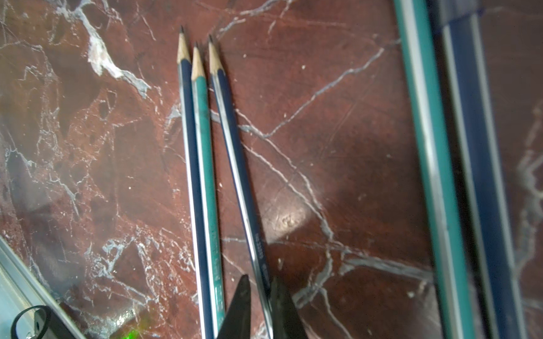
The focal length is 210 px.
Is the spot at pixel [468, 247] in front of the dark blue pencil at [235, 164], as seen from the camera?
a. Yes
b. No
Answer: a. Yes
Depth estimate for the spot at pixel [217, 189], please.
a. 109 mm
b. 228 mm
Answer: a. 109 mm
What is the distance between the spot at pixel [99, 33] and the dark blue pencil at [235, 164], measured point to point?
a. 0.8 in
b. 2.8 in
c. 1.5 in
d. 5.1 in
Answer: d. 5.1 in
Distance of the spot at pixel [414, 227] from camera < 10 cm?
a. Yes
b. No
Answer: a. Yes
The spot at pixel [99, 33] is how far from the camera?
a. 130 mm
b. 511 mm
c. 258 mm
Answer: a. 130 mm
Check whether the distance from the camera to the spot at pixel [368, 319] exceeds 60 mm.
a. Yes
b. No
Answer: a. Yes
